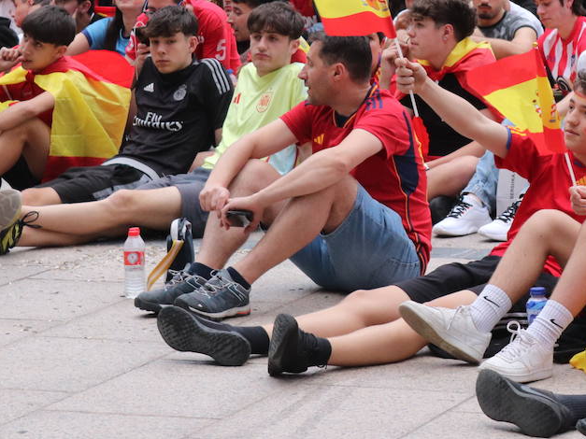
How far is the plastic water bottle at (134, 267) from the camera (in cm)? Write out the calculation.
Opposite edges: (133, 227), (135, 297)
Physical span ≈ 31.6 cm
Span in pixels = √((135 - 133)² + (297 - 227)²) = 70 px
Focal length ≈ 1650 px
Depth = focal length · physical span / span in pixels = 1650 · 31.6 / 70 = 744.9 cm
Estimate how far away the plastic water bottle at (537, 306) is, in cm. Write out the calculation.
Opposite edges: (540, 286), (528, 326)
Physical span ≈ 15.6 cm
Span in pixels = √((540 - 528)² + (326 - 286)²) = 42 px
Depth = focal length · physical span / span in pixels = 1650 · 15.6 / 42 = 612.9 cm
